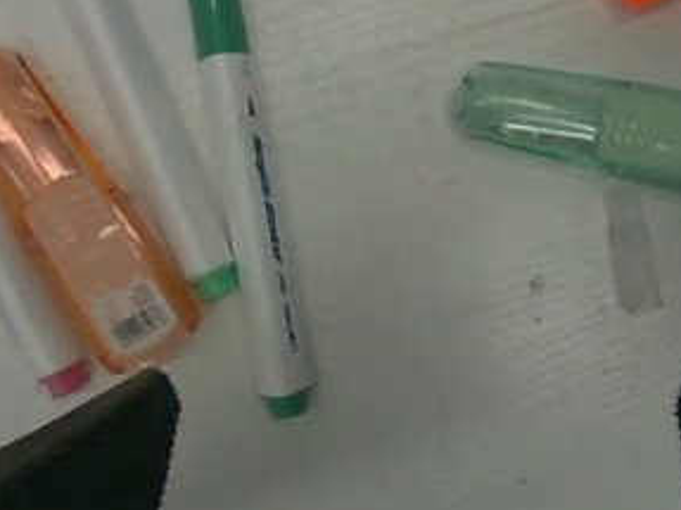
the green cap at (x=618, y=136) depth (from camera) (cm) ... 23.2
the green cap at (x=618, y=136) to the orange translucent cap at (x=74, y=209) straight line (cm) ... 13.5
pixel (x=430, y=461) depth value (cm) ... 24.8
